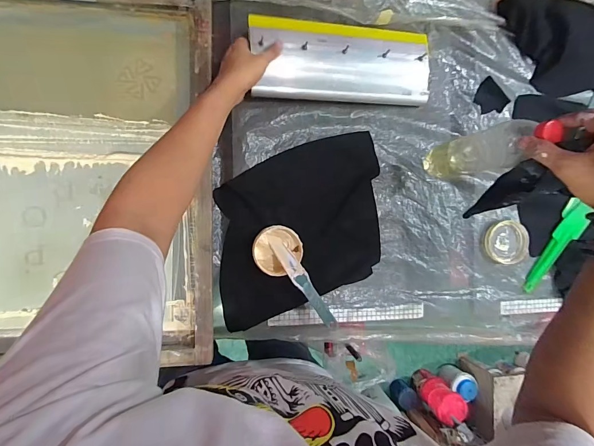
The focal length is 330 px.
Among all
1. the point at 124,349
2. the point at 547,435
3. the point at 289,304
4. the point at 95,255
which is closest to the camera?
the point at 124,349

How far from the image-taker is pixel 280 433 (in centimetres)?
26.6

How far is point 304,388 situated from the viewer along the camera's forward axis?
0.399m

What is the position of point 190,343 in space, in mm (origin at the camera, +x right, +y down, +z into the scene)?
(-194, 220, 598)

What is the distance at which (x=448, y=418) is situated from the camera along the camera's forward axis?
4.459 feet

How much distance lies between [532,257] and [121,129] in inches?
34.95

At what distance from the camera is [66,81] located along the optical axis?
609 mm

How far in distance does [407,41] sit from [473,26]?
0.554ft

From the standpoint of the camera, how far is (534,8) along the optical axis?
2.259ft

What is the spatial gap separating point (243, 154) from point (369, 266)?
0.333 m

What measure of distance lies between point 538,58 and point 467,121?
8.20 inches

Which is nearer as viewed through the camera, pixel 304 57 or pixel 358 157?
pixel 304 57

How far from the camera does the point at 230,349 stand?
151.2 centimetres

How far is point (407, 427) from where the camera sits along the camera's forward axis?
1.190 ft

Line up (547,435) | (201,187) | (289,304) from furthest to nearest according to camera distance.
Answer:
(289,304), (201,187), (547,435)

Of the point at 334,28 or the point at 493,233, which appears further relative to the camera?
the point at 493,233

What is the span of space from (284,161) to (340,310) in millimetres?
317

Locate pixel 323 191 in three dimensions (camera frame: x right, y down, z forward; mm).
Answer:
(54, -64, 665)

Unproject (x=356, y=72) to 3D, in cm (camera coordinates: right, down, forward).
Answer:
(11.4, -28.8, 63.9)

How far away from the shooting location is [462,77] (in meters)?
0.696

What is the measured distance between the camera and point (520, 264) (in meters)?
0.731

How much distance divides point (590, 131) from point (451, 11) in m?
0.432

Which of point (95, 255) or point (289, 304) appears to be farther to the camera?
point (289, 304)
